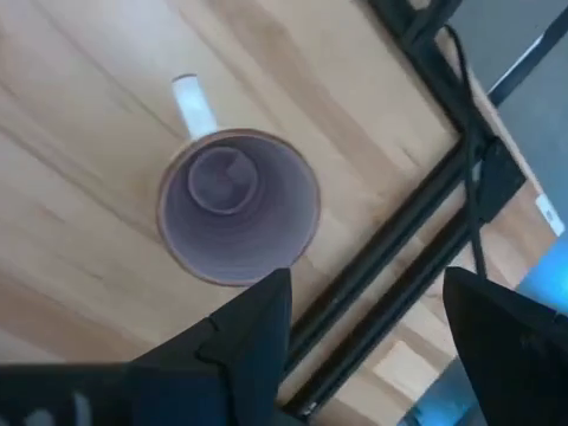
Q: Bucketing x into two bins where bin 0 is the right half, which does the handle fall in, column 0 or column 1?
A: Column 1.
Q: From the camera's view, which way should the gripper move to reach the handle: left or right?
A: Left.
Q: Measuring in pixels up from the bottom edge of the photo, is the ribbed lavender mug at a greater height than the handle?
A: No.
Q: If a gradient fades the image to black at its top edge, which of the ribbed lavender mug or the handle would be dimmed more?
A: The handle.
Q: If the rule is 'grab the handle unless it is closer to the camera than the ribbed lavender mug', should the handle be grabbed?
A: No.
